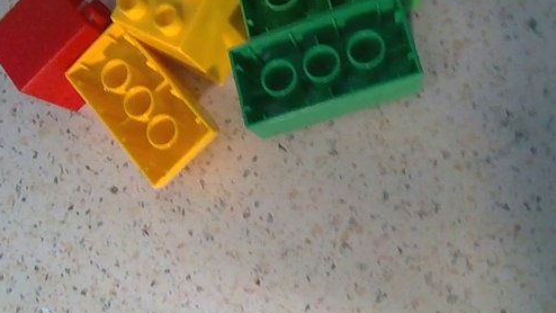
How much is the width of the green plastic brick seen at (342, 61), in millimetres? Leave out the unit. 35
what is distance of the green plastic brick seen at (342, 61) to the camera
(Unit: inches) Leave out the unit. 6.2
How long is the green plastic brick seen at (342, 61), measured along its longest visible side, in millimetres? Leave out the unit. 63
